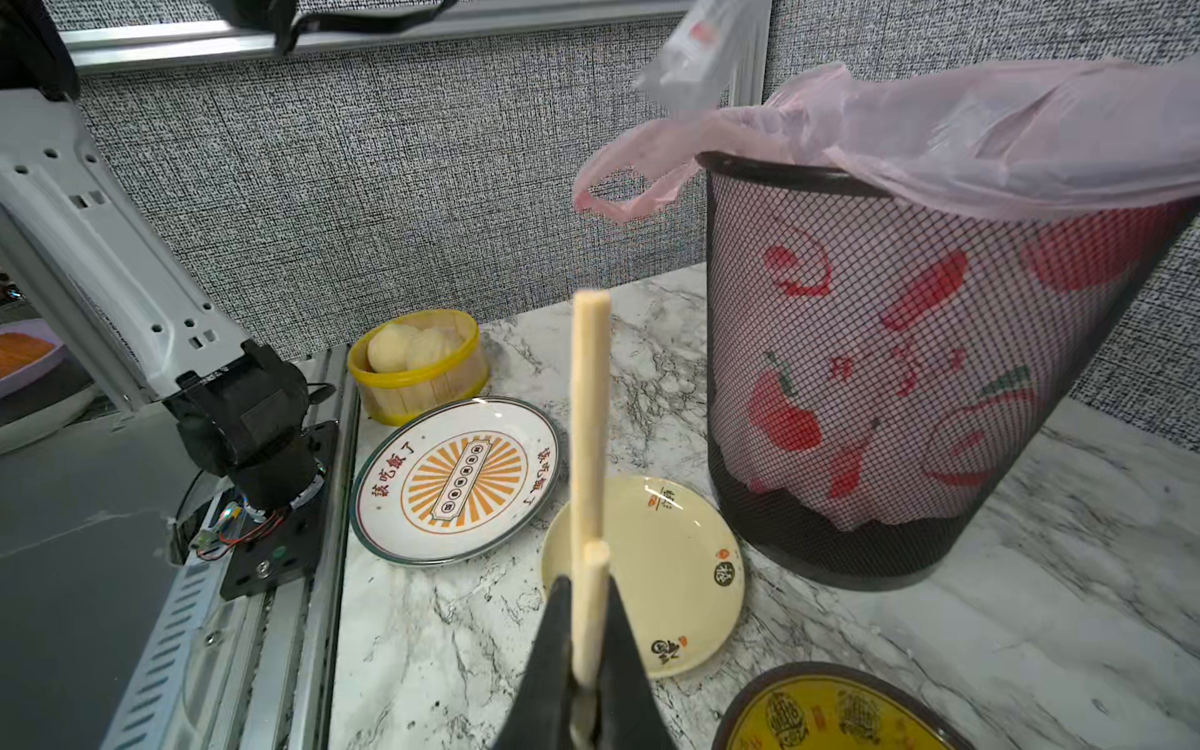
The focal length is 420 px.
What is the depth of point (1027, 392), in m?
0.21
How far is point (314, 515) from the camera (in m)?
0.40
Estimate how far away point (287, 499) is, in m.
0.41
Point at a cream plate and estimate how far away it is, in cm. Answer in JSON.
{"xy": [677, 558], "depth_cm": 33.5}
